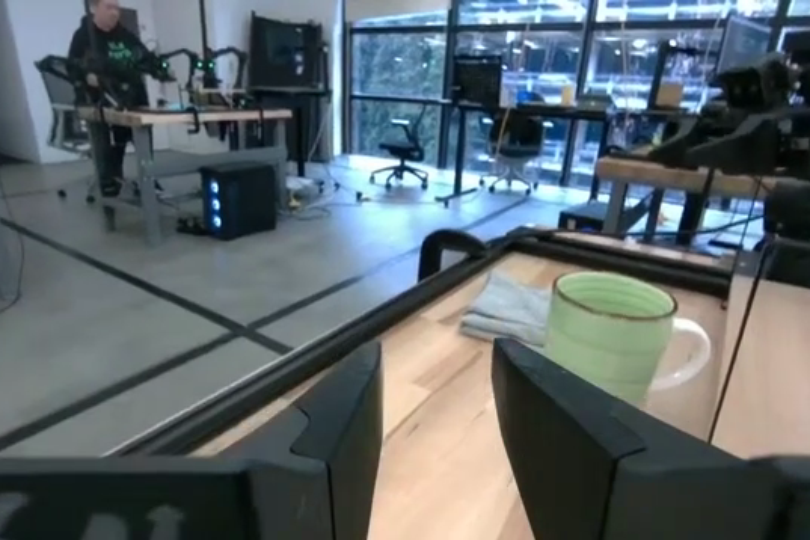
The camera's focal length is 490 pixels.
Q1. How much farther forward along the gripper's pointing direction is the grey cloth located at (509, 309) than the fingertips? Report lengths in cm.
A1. Approx. 39 centimeters

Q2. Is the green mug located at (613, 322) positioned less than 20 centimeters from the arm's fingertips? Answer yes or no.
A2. No

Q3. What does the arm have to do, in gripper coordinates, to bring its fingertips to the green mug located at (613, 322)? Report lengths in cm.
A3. 14 centimeters right, then 9 centimeters down, then 20 centimeters forward

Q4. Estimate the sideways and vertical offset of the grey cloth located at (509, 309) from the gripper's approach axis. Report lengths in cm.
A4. 12 centimeters right, then 16 centimeters down

